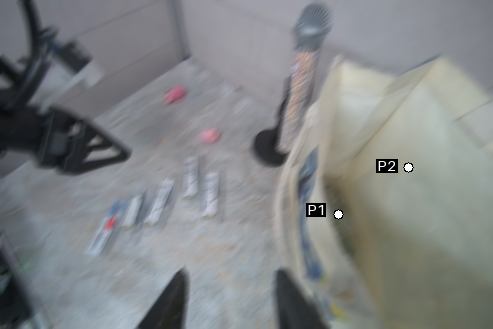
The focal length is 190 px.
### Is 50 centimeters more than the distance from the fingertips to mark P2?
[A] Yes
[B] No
A

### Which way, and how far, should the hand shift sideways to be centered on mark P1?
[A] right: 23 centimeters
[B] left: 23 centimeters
A

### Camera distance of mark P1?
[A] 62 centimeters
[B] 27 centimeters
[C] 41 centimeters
C

